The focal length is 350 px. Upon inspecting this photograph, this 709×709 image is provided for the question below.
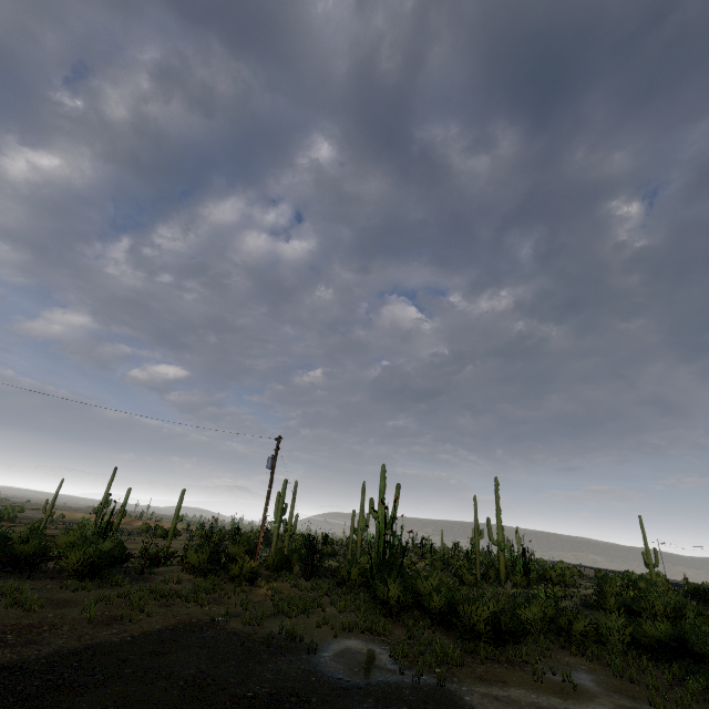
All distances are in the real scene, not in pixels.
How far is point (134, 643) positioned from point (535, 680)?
1112 cm

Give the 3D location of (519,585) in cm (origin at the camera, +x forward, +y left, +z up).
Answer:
(3278, -1521, -2136)

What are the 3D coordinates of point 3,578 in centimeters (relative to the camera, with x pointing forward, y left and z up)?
(1376, 1361, -871)

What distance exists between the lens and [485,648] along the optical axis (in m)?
12.5

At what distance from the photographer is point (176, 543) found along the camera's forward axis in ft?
168

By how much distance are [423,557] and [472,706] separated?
188 ft

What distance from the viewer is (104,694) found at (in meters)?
6.48

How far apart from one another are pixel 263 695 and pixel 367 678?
3.00 m

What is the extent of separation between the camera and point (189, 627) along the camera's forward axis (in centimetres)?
1126

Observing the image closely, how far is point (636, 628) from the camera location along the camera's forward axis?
14641mm

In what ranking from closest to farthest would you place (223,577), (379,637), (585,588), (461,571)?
(379,637) < (223,577) < (461,571) < (585,588)

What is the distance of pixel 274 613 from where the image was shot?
14.0 m

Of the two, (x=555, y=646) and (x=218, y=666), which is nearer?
(x=218, y=666)

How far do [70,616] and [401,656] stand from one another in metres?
10.2

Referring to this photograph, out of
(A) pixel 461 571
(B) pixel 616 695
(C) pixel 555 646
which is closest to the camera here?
(B) pixel 616 695

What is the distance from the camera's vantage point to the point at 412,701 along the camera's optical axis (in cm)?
786

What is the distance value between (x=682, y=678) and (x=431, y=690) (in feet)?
31.9

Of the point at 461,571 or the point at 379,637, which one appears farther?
the point at 461,571

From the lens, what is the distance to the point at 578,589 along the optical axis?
38531mm

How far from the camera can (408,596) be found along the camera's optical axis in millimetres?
15875

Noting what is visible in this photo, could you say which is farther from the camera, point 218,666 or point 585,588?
point 585,588

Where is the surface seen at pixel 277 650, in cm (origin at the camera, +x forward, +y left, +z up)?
(1009, 219, -843)

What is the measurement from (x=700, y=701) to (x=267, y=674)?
12132 mm
